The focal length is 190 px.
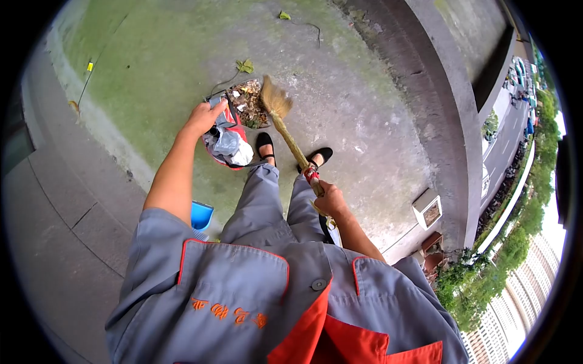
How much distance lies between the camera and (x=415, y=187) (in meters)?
1.29

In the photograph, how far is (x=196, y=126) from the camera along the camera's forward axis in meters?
0.34

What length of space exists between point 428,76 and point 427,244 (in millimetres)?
2020

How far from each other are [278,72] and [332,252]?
92.5 centimetres

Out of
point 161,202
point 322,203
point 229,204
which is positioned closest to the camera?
point 161,202

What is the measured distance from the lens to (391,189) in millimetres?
1289

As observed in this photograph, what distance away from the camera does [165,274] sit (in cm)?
14.9

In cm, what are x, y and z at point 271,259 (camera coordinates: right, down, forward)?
(-1.7, 9.2, 20.9)

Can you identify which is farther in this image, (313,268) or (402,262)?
(402,262)

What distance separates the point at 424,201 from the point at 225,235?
160.6 centimetres

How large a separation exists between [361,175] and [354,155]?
16.6 cm

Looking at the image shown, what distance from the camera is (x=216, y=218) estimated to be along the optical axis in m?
1.19

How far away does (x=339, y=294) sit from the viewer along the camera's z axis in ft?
0.58

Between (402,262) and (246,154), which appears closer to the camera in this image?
(402,262)

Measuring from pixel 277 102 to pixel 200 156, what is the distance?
0.55 meters

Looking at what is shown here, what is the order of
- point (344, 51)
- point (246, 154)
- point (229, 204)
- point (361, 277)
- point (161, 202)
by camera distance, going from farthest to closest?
point (229, 204) > point (344, 51) > point (246, 154) > point (161, 202) > point (361, 277)

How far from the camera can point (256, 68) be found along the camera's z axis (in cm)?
85.0

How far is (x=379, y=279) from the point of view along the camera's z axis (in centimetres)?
19.1

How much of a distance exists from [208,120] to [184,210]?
208 millimetres

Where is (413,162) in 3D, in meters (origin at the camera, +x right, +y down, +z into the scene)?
(0.990, -0.153, 1.203)

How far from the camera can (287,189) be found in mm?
1162

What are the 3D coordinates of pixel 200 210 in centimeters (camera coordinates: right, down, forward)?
(-57.2, 18.7, 115.4)

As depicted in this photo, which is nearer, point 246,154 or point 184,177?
point 184,177
